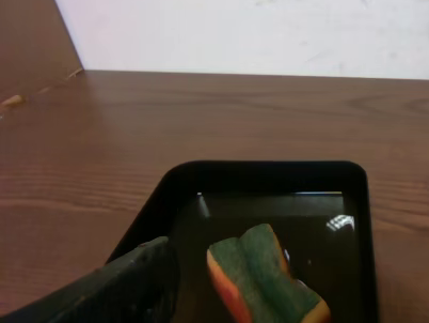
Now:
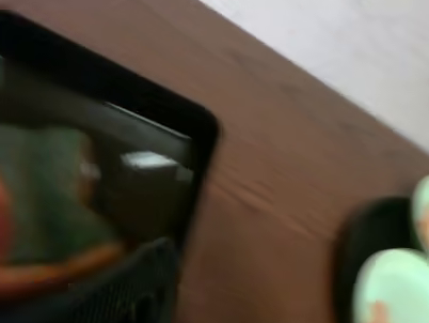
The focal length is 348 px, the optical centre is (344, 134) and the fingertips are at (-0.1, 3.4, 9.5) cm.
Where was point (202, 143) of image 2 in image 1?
[353, 191]
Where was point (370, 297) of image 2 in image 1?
out of view
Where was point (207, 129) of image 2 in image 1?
[355, 178]
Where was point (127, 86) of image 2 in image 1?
[284, 175]
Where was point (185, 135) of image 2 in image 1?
[336, 191]
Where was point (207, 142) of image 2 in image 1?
[360, 188]
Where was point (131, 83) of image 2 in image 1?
[284, 172]
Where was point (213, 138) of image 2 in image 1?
[365, 181]
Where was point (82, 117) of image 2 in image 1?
[266, 212]
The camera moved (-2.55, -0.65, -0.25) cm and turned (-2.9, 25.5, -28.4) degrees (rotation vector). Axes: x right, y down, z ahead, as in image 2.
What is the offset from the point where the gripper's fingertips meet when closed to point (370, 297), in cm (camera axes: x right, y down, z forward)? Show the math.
In image 1: out of view, so can't triangulate
Depth by eye: about 31.9 cm
Right of the camera: about 2.4 cm
Down from the camera: about 15.1 cm
Offset = (right, down, depth) - fingertips = (2.4, 15.1, 31.9) - (-0.1, 3.4, 9.5) = (2.5, 11.7, 22.4) cm
If I closed now, would that point be between the fingertips? no
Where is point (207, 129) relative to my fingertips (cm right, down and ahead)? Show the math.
In image 1: (355, 178)
Lens distortion: small
With the camera's turn undone = (355, 178) rotated by (2.9, -25.5, 28.4) degrees = (177, 123)
Parallax in x = 177 - 207 = -30 px
Pixels from centre = 177 - 344 = -167 px
Depth = (focal length * move right - pixels from centre * move ahead) / parallax = (348 * (-2.55) - (-167) * (-0.25)) / (-30) = (-887.4 - 41.75) / (-30) = -929.15 / (-30) = 31.0 cm
Right of the camera = (x - centre x) * depth / focal length = (207 - 344) * 31.0 / 348 = -12.2 cm
Down from the camera = (y - centre y) * depth / focal length = (129 - 134) * 31.0 / 348 = -0.4 cm
Offset = (right, down, depth) - fingertips = (-12.2, -0.4, 31.0) - (-0.1, 3.4, 9.5) = (-12.1, -3.8, 21.5) cm
If I closed now, would that point be between the fingertips? no
